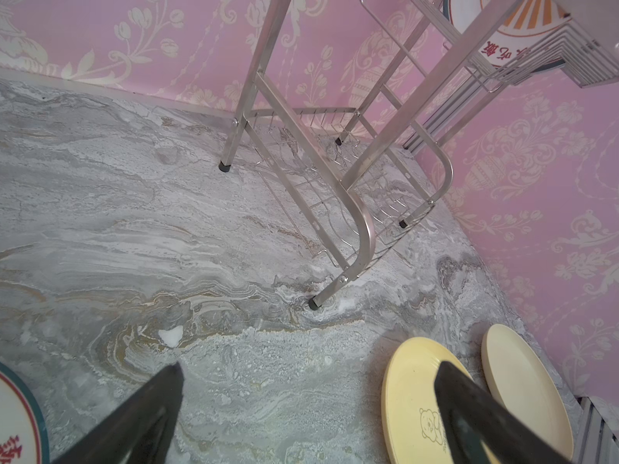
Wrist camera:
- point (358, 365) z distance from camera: 340 mm.
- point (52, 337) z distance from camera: 209 mm.
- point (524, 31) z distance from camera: 296 mm.
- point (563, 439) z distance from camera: 447 mm.
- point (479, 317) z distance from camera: 541 mm.
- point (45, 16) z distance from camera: 292 mm.
